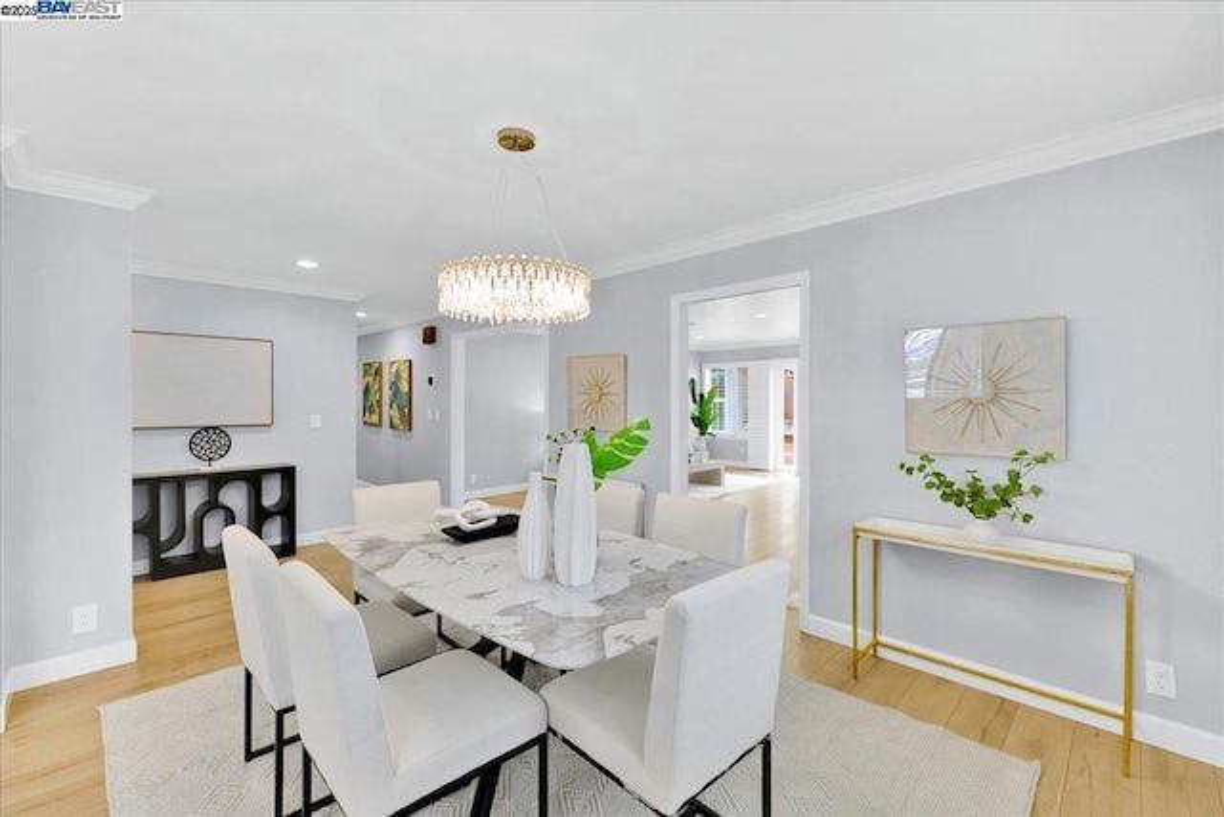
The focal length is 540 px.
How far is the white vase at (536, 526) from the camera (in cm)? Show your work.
Opposite edges: (534, 471), (534, 580)
True size ≈ 36.9 cm
Apparent size = 580 - 471 = 109 px
Depth = focal length * true size / apparent size = 540 * 36.9 / 109 = 182.8 cm
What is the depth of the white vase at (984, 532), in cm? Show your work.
Opposite edges: (963, 529), (1000, 531)
True size ≈ 15.2 cm
Apparent size = sqrt((1000 - 963)^2 + (531 - 529)^2) = 37 px
Depth = focal length * true size / apparent size = 540 * 15.2 / 37 = 221.8 cm
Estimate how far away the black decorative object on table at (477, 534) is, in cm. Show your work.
Opposite edges: (444, 534), (520, 518)
True size ≈ 33.7 cm
Apparent size = sqrt((520 - 444)^2 + (534 - 518)^2) = 78 px
Depth = focal length * true size / apparent size = 540 * 33.7 / 78 = 233.3 cm
